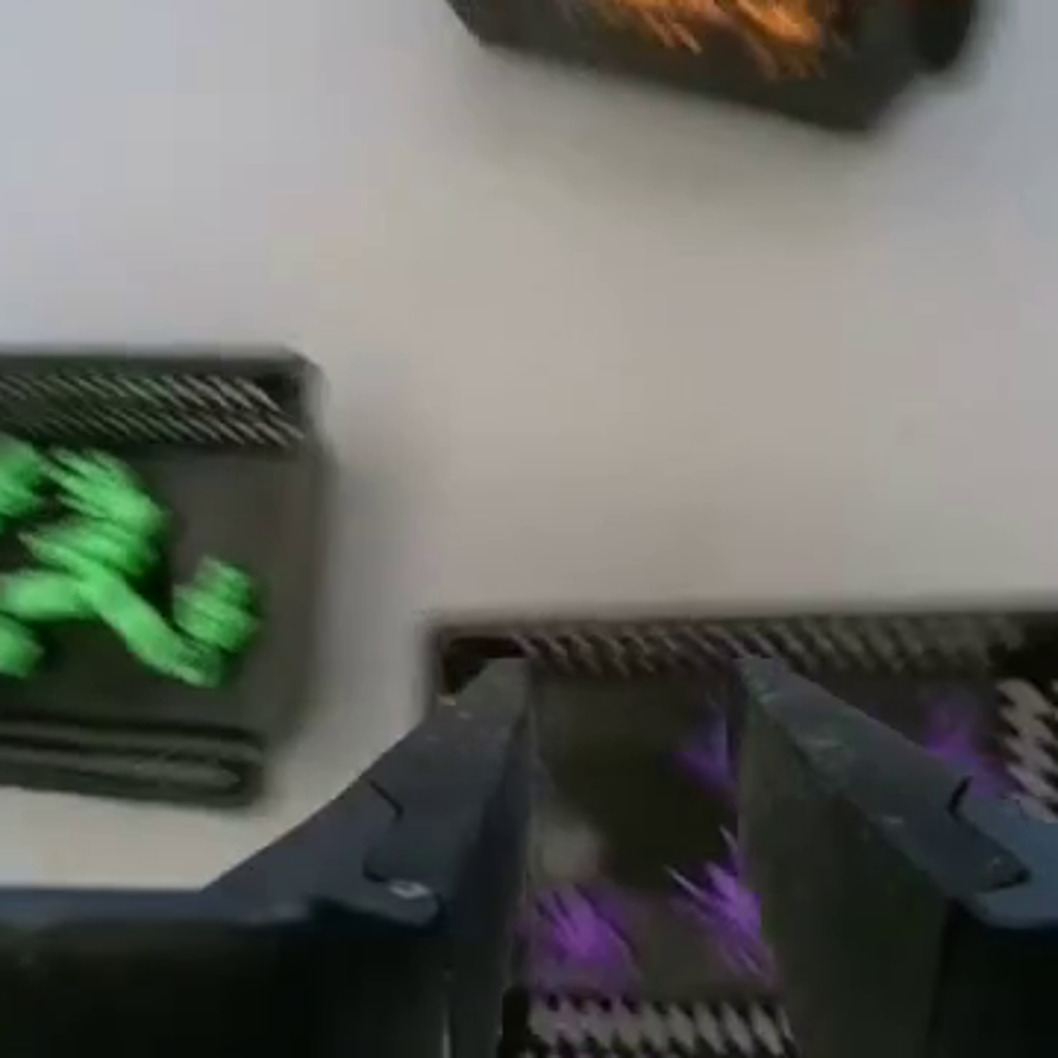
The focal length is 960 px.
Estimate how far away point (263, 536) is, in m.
0.285
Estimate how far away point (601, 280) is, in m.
0.283
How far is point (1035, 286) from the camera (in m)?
0.263
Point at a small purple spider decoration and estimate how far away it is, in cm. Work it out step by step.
Pixel: (577, 936)
Endpoints: (580, 889), (580, 985)
Size in pixels = 985 - 889 = 96 px
Real size: about 2.4 cm
Distance = focal length * real size / size in pixels = 960 * 2.4 / 96 = 24.0 cm
